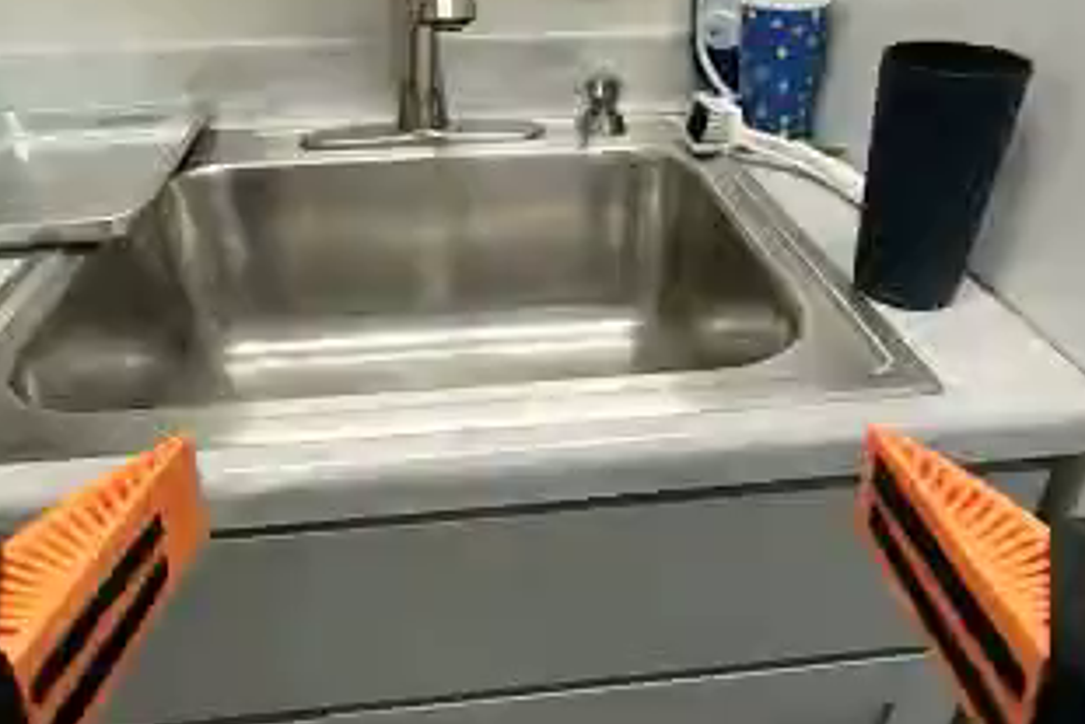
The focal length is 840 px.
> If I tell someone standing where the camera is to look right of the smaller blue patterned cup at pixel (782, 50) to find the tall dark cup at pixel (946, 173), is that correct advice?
yes
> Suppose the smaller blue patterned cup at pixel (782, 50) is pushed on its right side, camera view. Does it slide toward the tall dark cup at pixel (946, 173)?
no
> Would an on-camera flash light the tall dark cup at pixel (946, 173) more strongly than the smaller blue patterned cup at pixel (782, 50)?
yes
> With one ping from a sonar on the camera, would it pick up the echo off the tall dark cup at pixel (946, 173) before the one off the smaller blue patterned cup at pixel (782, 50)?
yes
